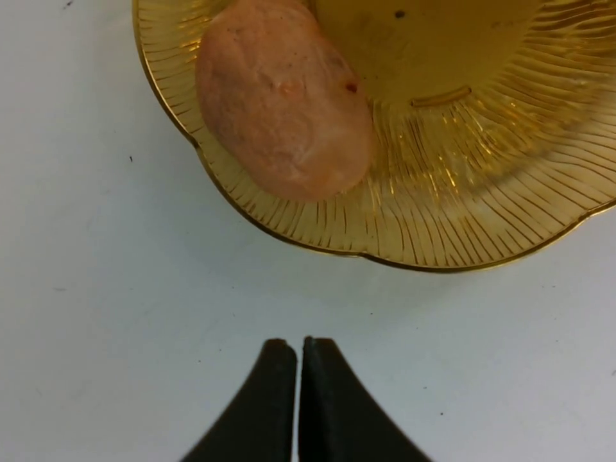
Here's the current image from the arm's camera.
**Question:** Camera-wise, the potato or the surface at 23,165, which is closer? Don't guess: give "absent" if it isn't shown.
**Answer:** The potato.

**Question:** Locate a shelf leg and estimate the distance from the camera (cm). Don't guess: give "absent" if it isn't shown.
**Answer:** absent

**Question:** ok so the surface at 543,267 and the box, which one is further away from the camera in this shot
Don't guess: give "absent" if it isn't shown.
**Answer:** absent

